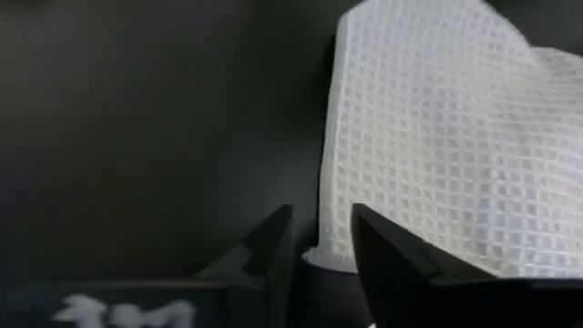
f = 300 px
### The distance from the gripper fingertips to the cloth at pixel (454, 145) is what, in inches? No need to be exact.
4

